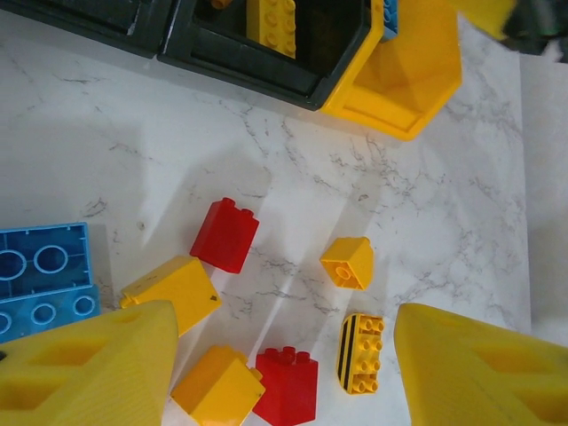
With image rows numbered from the top starting at zero, is the row number of the yellow brick at (271, 18) smaller than that of the blue lego at (48, 292)? Answer: Yes.
During a right-to-left gripper sweep in the camera's view, is the blue brick at (36, 314) reached before or after the gripper's present spot? Answer: After.
To back off from the blue lego at (48, 292), should the gripper head right or left in the camera's view? Answer: Right.
Does the blue brick at (36, 314) miss out on being the less distant of it and the yellow brick at (271, 18) from the lens? Answer: No.
Which way should the gripper move sideways to bump into the blue brick at (36, 314), right or left, from the camera's view? Answer: Left.
Using top-left origin pixel coordinates, which of the yellow brick at (271, 18) or the blue lego at (48, 292) has the minimum vertical coordinate? Answer: The yellow brick.
